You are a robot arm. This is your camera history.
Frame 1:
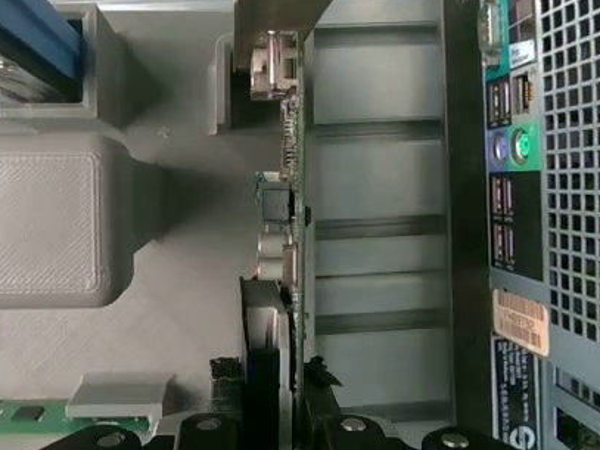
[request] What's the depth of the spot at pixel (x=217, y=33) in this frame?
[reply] Roughly 23.2 cm
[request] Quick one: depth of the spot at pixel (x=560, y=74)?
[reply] Roughly 18.5 cm
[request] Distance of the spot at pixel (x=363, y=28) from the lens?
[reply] Roughly 24.3 cm
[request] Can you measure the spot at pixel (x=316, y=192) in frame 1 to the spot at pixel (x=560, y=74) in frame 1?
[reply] Roughly 10.1 cm
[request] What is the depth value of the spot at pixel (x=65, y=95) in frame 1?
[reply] Roughly 18.3 cm
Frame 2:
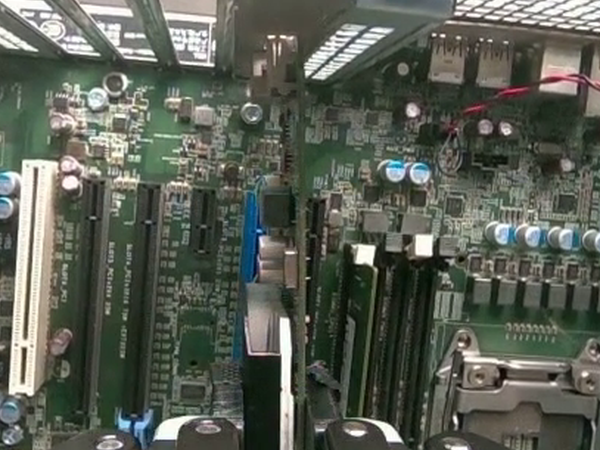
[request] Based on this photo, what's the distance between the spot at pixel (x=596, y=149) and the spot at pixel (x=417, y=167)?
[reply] Roughly 7.7 cm
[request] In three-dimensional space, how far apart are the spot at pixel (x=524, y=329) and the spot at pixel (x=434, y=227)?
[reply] Roughly 5.7 cm
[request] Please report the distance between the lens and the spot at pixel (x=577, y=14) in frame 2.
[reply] Roughly 18.0 cm
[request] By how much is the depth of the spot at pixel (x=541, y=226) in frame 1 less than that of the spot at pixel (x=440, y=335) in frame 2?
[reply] 4.1 cm
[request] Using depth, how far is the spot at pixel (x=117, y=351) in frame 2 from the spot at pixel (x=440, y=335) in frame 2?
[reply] Roughly 12.8 cm
